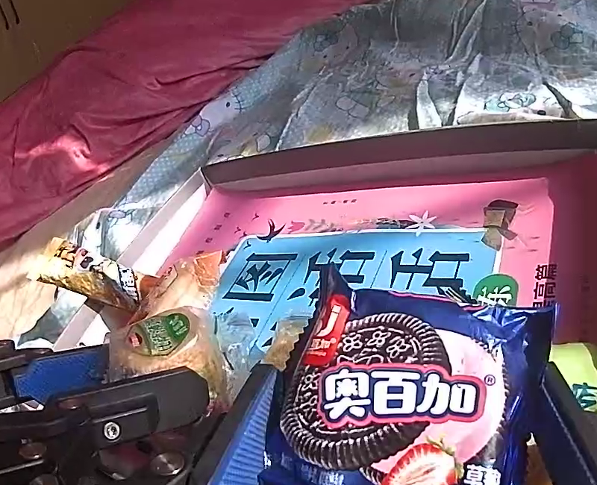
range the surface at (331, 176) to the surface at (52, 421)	9.6 inches.
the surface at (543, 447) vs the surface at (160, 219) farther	The surface at (160, 219).
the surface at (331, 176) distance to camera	12.2 inches.
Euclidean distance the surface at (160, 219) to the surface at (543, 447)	11.7 inches.
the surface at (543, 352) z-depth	3.7 inches.
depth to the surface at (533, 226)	7.9 inches.
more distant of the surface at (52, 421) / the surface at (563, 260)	The surface at (563, 260).
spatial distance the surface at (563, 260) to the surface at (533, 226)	1.1 inches.
